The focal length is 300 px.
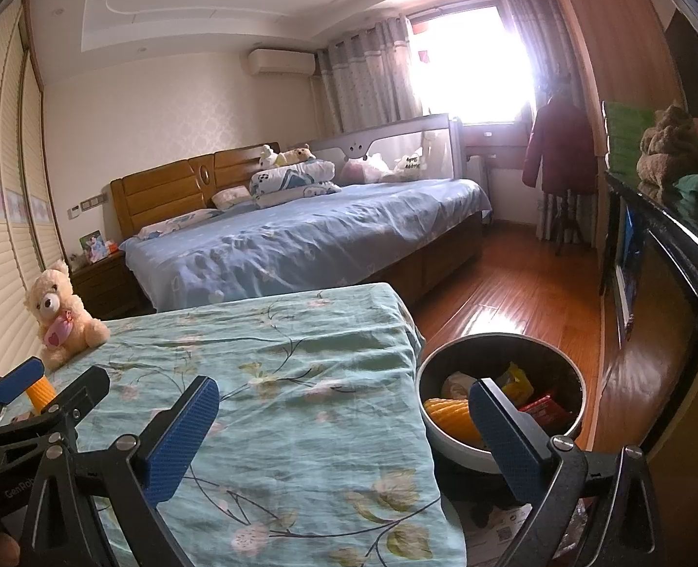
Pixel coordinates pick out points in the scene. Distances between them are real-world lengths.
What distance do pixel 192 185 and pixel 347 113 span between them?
1.849 meters

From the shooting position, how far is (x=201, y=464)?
0.217m

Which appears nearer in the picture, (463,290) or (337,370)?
(337,370)

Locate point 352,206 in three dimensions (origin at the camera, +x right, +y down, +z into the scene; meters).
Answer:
(0.013, -0.277, 1.064)

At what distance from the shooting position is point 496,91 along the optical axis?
1977mm

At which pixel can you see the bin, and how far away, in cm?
(485, 355), 37.0 cm

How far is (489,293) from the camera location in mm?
1412

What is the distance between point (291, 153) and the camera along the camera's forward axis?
1.951 metres

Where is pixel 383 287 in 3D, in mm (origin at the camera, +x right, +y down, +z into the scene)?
(59, 6, 514)

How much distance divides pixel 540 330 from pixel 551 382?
36.98 inches

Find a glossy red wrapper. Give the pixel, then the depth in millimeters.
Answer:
[545, 409], 261 millimeters

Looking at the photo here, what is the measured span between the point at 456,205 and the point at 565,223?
3.987ft

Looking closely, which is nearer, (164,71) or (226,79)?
(164,71)

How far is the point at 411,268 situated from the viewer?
48.52 inches

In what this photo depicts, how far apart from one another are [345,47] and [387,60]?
621 millimetres

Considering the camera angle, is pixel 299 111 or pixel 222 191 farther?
pixel 299 111

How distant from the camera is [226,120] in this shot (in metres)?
2.486

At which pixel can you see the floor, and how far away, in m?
(506, 304), 1.299 m

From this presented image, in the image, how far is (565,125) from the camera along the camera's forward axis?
138.7 cm

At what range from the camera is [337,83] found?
2869mm
